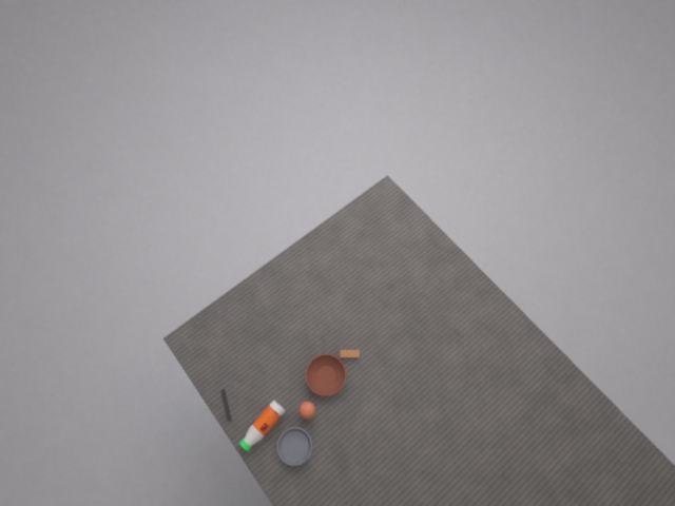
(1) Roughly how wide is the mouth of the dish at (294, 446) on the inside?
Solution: Around 0.083 metres.
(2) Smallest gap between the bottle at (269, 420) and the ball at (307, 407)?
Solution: Around 0.036 metres.
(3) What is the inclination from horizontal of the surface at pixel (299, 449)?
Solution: Around 0 deg.
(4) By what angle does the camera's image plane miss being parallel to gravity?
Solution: Around 69 deg.
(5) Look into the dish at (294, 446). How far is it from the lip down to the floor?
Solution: Around 0.017 metres.
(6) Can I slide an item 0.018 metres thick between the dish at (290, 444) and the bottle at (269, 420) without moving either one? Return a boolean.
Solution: True
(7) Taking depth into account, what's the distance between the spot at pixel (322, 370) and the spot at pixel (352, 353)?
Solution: Around 0.096 metres.
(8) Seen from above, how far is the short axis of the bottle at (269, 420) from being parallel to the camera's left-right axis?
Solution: Around 40 deg.
